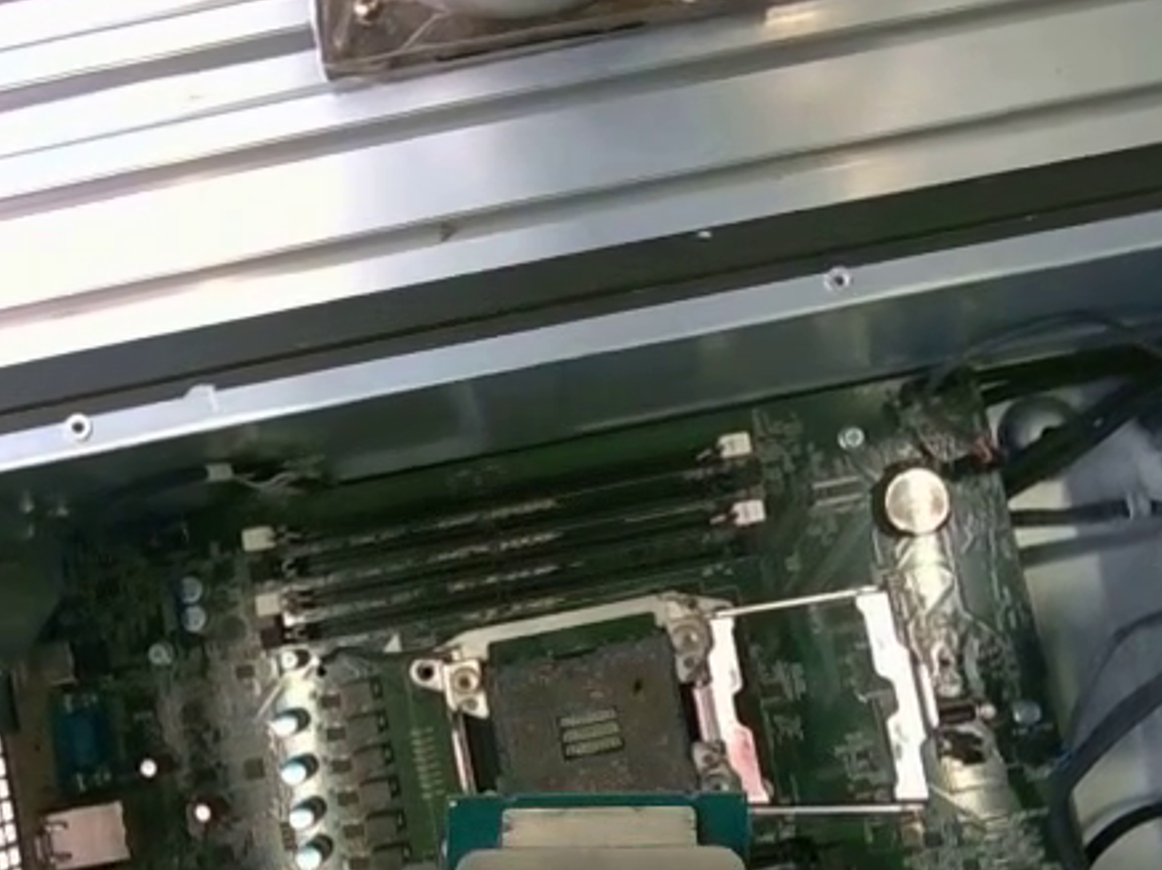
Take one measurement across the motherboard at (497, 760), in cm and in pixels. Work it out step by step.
Actual span ≈ 29.8 cm
Opposite edges: (61, 809), (1044, 699)
Span in the image = √((1044 - 61)² + (809 - 699)²) = 989 px
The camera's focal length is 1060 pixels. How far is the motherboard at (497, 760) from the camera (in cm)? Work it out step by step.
Distance = focal length · actual span / span in the image = 1060 · 29.8 / 989 = 31.9 cm
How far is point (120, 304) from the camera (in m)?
0.367
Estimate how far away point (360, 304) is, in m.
0.189
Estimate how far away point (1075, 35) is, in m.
0.364
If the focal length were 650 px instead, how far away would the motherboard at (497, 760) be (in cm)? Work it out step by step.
Distance = focal length · actual span / span in the image = 650 · 29.8 / 989 = 19.6 cm
